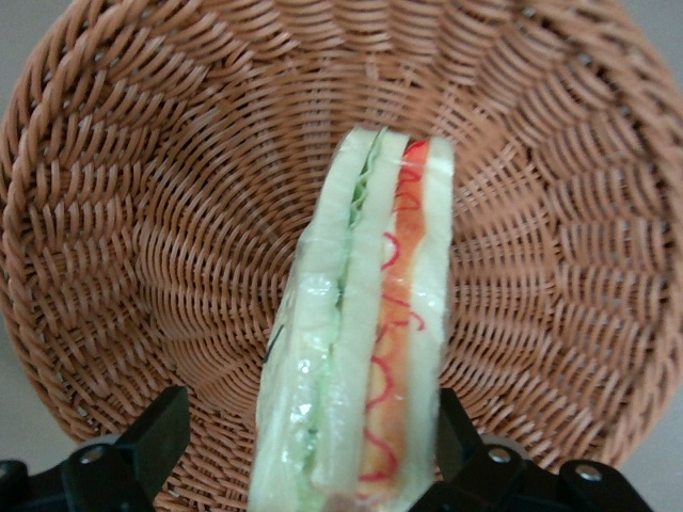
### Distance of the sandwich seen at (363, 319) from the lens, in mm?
130 millimeters

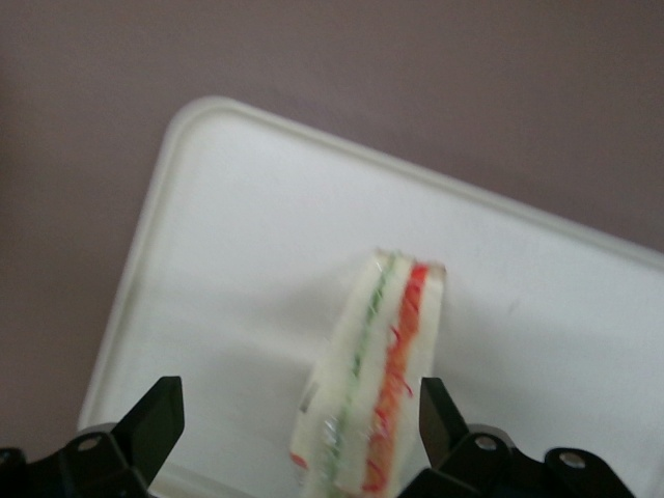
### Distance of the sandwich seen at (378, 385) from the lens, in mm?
224 millimeters

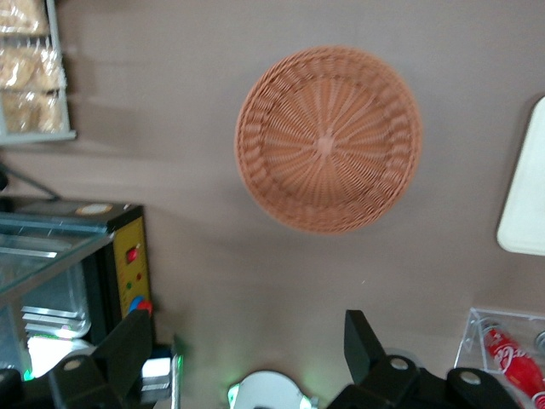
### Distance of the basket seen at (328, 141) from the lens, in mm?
566 millimeters

